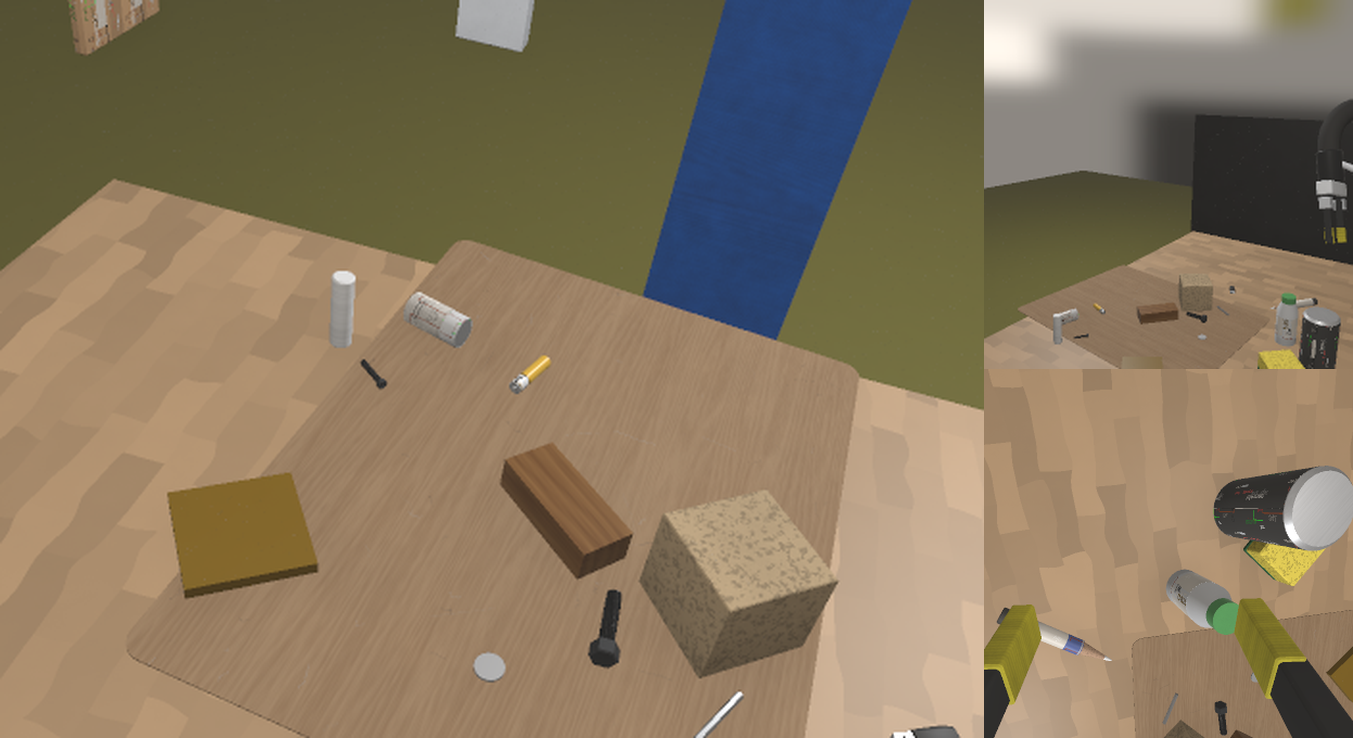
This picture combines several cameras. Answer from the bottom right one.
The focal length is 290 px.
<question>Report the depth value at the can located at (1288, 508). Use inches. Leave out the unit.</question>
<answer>9.3</answer>
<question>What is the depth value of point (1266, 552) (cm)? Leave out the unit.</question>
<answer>34.0</answer>
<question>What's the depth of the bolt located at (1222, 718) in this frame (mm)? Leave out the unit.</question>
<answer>388</answer>
